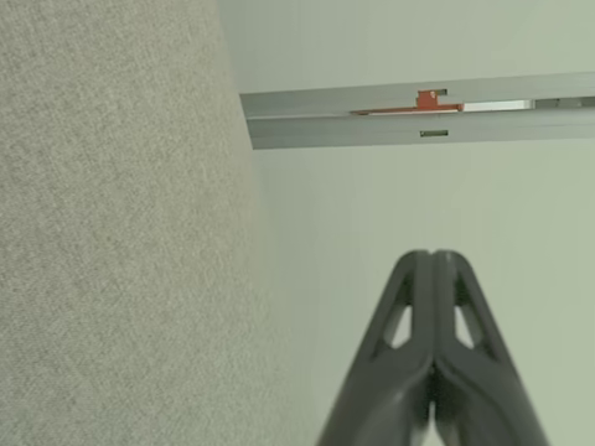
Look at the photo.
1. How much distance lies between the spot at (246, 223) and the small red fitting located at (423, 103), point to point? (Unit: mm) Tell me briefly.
Around 395 mm, point to point.
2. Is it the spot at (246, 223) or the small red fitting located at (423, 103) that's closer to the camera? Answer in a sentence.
That's the spot at (246, 223).
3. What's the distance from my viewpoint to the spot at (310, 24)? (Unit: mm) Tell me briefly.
Estimated at 714 mm.
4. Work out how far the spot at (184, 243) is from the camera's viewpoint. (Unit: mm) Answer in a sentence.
I'd estimate 325 mm.
